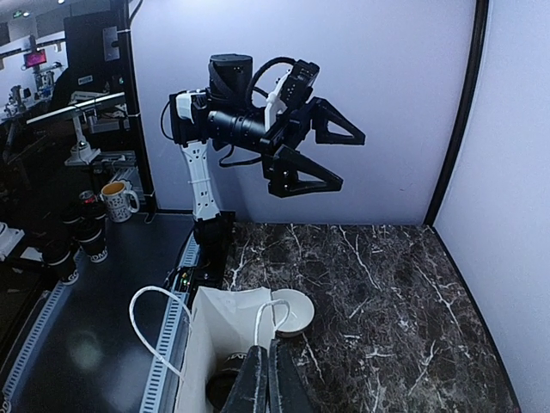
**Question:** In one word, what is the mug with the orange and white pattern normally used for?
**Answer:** Drinking

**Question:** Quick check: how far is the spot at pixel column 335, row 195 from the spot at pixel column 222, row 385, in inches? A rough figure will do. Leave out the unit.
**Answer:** 28

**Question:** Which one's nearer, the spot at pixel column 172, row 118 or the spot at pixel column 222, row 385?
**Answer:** spot at pixel column 222, row 385

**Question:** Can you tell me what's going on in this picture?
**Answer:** A black and white robot arm stands over a dark marbled surface with a white paper bag and a round white object on it, with a patterned mug and some dark cups off to the left.

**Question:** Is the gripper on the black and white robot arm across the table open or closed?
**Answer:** It's open.

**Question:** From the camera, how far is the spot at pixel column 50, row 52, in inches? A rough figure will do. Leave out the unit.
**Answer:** 106

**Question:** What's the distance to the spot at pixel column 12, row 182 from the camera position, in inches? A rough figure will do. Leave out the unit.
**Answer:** 94

